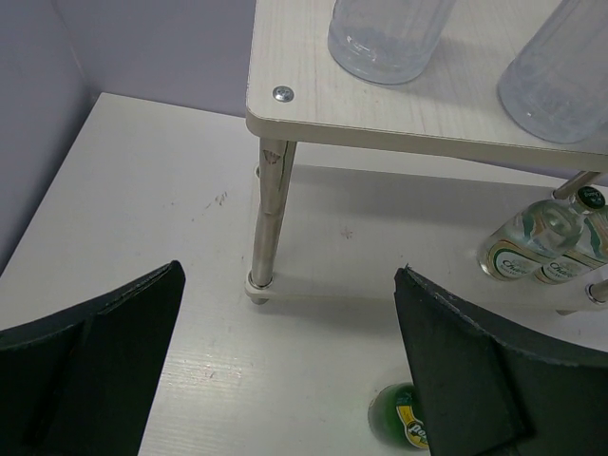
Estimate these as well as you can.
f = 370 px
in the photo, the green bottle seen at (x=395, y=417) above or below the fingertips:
below
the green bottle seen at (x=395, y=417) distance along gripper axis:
0.011 m
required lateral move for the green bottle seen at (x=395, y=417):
right
